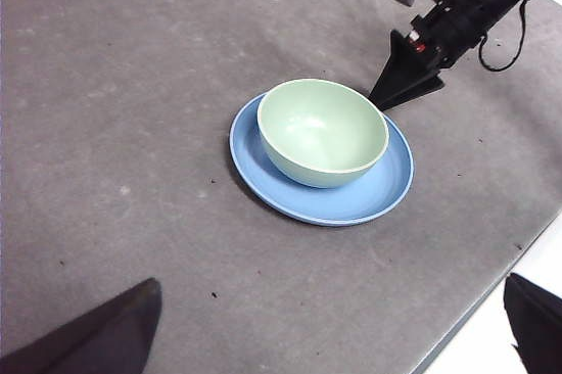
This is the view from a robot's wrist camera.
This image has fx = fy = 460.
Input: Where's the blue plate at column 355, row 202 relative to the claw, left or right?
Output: Right
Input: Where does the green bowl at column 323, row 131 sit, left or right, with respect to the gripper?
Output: Left
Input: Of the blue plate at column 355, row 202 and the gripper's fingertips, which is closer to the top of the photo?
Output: The blue plate at column 355, row 202
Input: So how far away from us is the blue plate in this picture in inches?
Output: 18.9 in
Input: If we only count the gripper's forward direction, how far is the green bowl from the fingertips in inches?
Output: 16.1 in
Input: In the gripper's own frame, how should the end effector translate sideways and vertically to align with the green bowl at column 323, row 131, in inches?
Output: 0.6 in to the left, 2.6 in down
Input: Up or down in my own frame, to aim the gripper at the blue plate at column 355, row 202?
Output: Down
